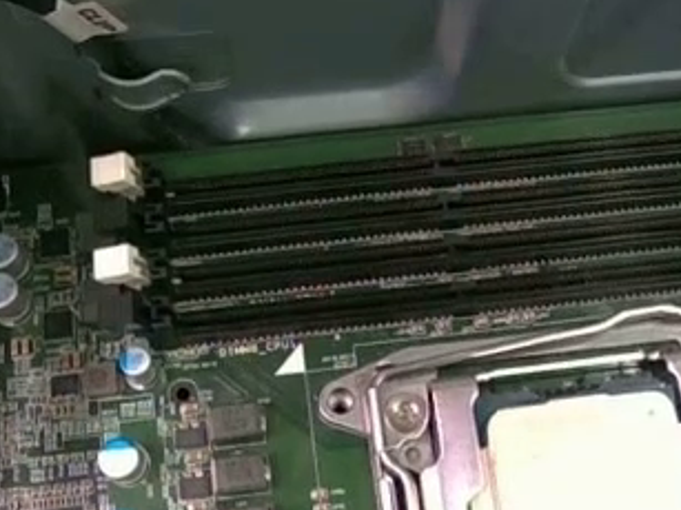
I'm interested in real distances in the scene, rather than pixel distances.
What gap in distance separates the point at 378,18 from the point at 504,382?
0.077 m

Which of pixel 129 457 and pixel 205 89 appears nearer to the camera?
pixel 129 457

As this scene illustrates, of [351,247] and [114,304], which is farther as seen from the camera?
[351,247]

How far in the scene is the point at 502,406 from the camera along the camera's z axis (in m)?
0.176

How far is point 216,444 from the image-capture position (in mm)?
174

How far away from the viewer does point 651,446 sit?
0.170m

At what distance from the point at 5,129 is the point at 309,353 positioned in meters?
0.080

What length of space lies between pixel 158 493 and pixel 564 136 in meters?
0.119

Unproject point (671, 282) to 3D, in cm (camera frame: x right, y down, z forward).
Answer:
(7.1, 0.6, 18.9)

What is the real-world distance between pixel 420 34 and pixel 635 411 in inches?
3.42

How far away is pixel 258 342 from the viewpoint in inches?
7.30

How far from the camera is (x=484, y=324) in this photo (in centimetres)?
18.7

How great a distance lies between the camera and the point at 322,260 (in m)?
0.189

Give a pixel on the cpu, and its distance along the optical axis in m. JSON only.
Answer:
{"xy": [604, 504], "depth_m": 0.165}

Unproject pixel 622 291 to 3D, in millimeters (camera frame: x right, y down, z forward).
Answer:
(61, 8, 189)

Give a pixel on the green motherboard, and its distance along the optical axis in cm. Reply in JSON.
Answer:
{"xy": [247, 373], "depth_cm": 18.3}

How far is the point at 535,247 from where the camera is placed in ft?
0.630

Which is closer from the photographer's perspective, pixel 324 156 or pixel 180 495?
pixel 180 495

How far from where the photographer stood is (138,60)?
18.0 centimetres
